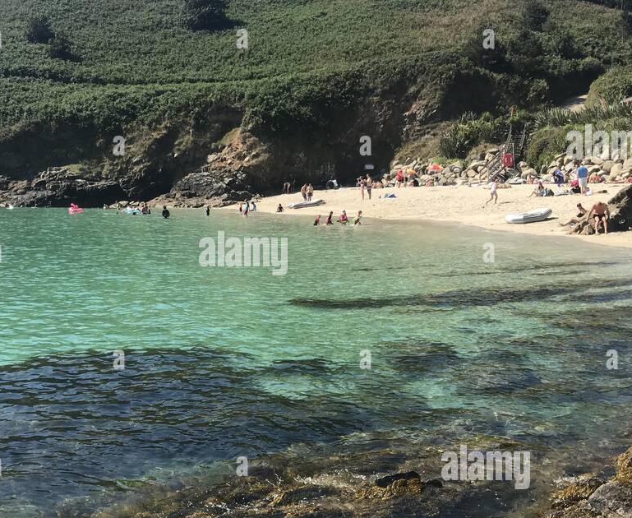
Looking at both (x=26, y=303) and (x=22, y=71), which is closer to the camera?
(x=26, y=303)

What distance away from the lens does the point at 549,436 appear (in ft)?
32.2

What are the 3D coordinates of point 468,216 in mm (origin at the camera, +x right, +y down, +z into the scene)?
(8859, -2439, 43559)

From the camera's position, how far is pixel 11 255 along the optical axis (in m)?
30.5

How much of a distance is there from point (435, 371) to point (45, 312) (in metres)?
10.3

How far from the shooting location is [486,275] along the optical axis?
24004mm

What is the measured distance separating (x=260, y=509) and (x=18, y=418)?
15.3ft

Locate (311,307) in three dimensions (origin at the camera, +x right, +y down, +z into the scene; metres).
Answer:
(-0.12, 1.28, 19.17)

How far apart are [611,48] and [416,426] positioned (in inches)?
3009

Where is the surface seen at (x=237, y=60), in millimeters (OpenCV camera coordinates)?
(-8675, -21804, 80064)

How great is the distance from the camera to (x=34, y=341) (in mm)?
14796

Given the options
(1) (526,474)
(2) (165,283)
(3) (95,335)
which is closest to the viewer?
(1) (526,474)

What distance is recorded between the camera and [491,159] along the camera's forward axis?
56910 mm

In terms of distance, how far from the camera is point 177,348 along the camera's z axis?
14578mm

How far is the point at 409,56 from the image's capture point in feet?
234

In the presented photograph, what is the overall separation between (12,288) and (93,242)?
46.5 feet

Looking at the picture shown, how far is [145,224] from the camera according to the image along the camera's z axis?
1792 inches

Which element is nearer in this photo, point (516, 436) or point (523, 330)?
point (516, 436)

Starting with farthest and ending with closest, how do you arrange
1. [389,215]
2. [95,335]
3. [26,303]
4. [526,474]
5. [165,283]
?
[389,215] > [165,283] > [26,303] > [95,335] > [526,474]

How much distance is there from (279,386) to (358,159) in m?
56.1

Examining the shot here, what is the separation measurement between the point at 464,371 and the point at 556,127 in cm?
4816

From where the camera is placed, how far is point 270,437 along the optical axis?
9.64m

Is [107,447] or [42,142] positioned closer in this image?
[107,447]
